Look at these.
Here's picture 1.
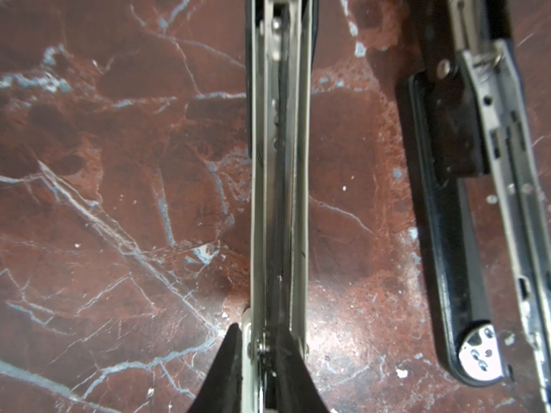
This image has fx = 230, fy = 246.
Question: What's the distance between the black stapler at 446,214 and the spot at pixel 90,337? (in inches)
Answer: 7.5 in

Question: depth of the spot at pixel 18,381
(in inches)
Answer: 4.5 in

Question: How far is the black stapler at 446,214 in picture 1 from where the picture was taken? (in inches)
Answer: 4.6 in

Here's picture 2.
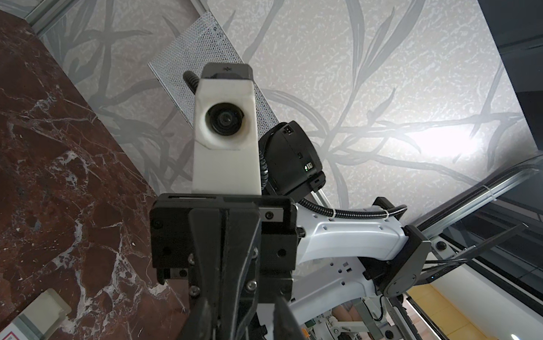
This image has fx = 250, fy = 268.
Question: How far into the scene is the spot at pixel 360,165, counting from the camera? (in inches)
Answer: 29.3 in

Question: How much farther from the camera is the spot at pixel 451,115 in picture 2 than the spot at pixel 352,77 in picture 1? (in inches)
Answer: 24.7 in

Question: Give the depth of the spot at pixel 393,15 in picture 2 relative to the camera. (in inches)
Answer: 26.5 in

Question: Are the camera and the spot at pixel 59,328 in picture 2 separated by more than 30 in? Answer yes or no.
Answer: no

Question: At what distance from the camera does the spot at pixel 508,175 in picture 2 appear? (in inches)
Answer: 30.4 in

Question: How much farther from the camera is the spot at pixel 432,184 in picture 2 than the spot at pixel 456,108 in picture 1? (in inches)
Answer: 27.0 in

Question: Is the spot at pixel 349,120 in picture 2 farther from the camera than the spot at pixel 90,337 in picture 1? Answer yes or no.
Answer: yes

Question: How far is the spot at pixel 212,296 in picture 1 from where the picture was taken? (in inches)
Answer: 4.7 in

